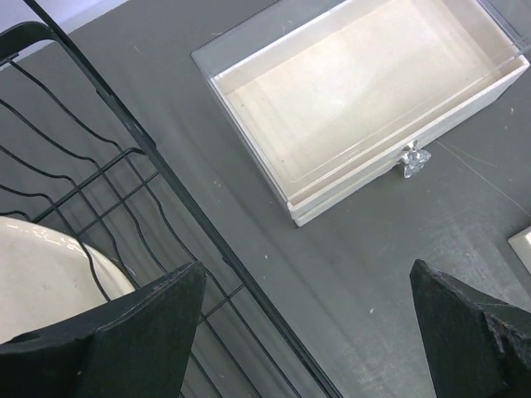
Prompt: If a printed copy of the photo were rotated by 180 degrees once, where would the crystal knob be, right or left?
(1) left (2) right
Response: 1

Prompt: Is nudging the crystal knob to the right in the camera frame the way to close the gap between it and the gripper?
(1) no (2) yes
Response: 1

